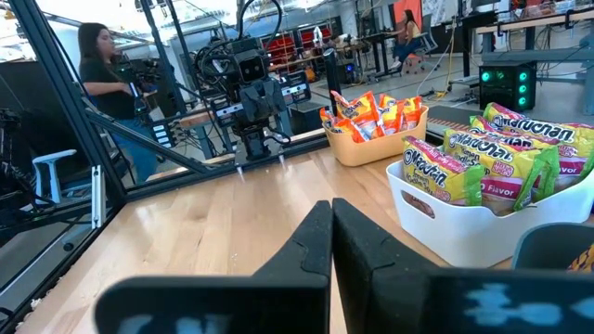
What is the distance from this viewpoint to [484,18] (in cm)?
359.6

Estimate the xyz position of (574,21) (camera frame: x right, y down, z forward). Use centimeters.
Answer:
(237.3, -124.2, 256.5)

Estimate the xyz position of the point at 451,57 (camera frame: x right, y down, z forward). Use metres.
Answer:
(2.157, -1.538, 4.190)

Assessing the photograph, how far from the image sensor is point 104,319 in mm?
38

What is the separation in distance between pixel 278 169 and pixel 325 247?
63.6 centimetres

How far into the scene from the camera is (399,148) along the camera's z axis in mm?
617

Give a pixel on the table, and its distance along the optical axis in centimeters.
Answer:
(186, 223), 55.2 centimeters

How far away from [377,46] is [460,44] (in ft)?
3.745

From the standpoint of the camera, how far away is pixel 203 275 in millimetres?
401

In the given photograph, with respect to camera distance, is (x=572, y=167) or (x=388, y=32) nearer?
(x=572, y=167)

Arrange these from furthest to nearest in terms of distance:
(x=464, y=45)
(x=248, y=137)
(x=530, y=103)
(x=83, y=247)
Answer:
(x=464, y=45) → (x=530, y=103) → (x=248, y=137) → (x=83, y=247)

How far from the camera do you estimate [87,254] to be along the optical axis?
52.2cm

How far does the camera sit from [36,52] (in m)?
0.603

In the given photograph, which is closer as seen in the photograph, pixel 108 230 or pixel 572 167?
pixel 572 167

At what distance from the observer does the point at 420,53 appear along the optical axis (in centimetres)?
441.0

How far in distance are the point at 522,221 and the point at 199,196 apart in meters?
0.571

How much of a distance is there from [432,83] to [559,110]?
63.14 inches

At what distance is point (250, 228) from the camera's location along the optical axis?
484mm
